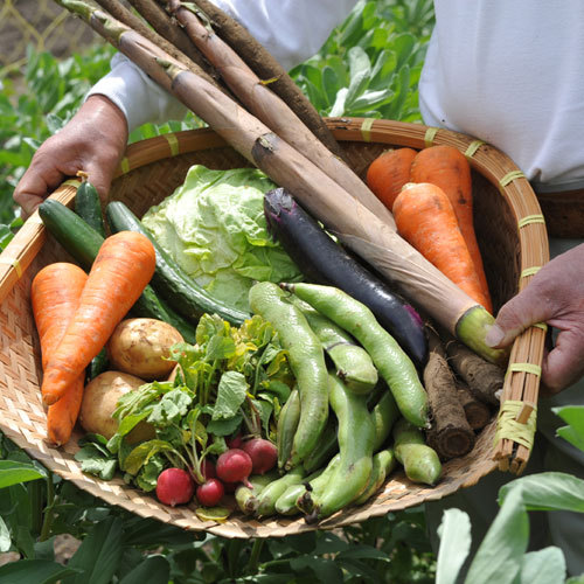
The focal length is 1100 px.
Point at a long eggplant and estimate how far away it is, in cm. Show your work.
Pixel: (341, 270)
Opposite edges: (264, 200), (425, 347)
Apparent span = √((425 − 264)² + (347 − 200)²) = 218 px
Real span ≈ 21.5 cm
Distance from the camera = focal length × real span / apparent span = 1100 × 21.5 / 218 = 108.5 cm
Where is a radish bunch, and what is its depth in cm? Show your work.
Pixel: (217, 474)
Opposite edges: (158, 498), (276, 450)
Apparent span = √((276 − 158)² + (498 − 450)²) = 127 px
Real span ≈ 11.0 cm
Distance from the camera = focal length × real span / apparent span = 1100 × 11.0 / 127 = 95.3 cm
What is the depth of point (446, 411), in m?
0.949
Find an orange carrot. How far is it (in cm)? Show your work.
Pixel: (51, 329)
Opposite edges: (54, 264), (63, 442)
Apparent span = √((63 − 54)² + (442 − 264)²) = 178 px
Real span ≈ 17.3 cm
Distance from the camera = focal length × real span / apparent span = 1100 × 17.3 / 178 = 106.9 cm
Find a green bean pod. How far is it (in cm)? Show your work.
Pixel: (298, 363)
Opposite edges: (275, 284), (317, 443)
Apparent span = √((317 − 275)² + (443 − 284)²) = 164 px
Real span ≈ 14.8 cm
Distance from the camera = focal length × real span / apparent span = 1100 × 14.8 / 164 = 99.3 cm
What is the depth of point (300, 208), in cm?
112.3
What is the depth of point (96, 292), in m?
1.053
